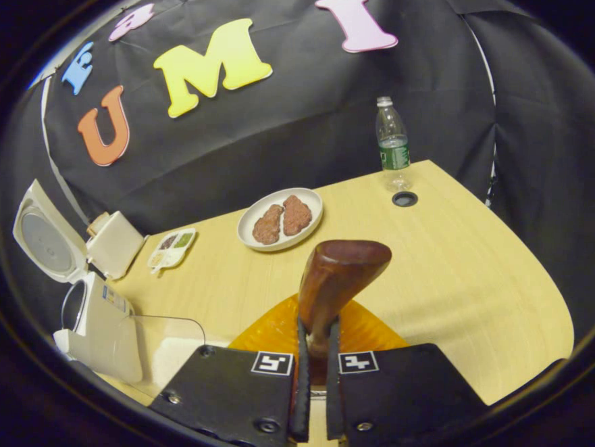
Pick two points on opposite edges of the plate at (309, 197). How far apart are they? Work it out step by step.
True size ≈ 19.8 cm
Edge pixels: (240, 240), (321, 200)
Size in pixels = sqrt((321 - 240)^2 + (240 - 200)^2) = 90 px
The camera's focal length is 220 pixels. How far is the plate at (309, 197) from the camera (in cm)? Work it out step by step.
Depth = focal length * true size / size in pixels = 220 * 19.8 / 90 = 48.4 cm
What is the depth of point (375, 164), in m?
0.643
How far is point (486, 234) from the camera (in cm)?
26.6
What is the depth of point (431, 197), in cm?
38.6
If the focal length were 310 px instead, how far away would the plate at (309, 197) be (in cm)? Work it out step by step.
Depth = focal length * true size / size in pixels = 310 * 19.8 / 90 = 68.2 cm
